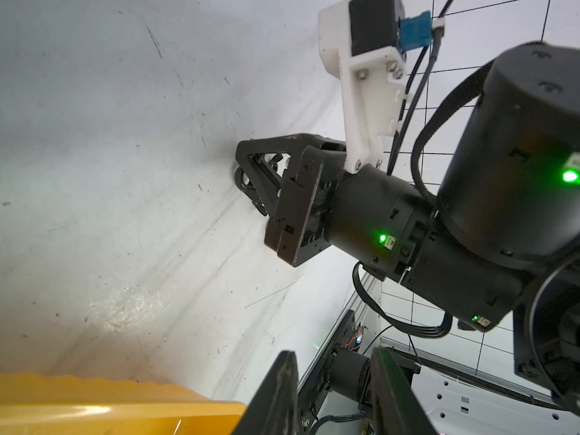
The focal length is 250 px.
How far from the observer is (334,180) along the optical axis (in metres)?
0.145

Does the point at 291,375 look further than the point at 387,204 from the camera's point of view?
No

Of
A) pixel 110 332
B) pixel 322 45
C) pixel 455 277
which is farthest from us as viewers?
pixel 110 332

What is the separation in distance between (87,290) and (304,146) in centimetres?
14.0

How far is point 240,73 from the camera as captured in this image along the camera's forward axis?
211mm

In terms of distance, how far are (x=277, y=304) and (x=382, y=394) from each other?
0.801 feet

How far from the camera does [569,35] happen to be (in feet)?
0.996

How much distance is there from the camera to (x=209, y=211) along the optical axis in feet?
0.687

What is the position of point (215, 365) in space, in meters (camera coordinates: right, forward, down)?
(-0.064, 0.241, 0.125)

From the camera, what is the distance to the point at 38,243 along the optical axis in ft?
0.440

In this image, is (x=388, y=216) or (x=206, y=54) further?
(x=206, y=54)

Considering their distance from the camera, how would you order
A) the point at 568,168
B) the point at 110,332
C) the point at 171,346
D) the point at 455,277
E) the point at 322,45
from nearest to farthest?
the point at 568,168 → the point at 455,277 → the point at 322,45 → the point at 110,332 → the point at 171,346

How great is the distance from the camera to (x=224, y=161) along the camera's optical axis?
0.212m

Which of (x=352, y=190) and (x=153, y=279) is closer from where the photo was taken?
(x=352, y=190)

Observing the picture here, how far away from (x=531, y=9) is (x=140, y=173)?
532 millimetres

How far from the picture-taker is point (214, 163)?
0.674ft

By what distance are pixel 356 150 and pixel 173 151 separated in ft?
0.393

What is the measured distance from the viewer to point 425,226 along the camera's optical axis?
12.5cm

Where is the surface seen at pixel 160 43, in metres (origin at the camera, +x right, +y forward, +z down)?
(-0.075, 0.160, -0.097)

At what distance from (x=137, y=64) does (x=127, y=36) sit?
1.2cm

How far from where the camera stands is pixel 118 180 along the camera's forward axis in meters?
0.156

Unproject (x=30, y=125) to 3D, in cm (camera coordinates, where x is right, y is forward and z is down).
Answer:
(-11.1, 12.6, -3.8)

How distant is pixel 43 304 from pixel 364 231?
0.163 metres
